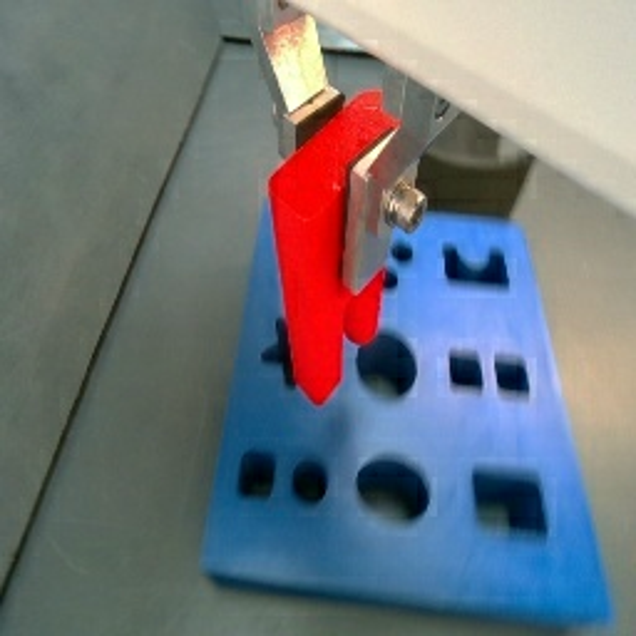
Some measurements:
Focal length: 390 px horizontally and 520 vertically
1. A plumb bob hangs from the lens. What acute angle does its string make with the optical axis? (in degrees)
35
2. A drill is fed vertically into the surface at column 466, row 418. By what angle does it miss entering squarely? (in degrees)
0
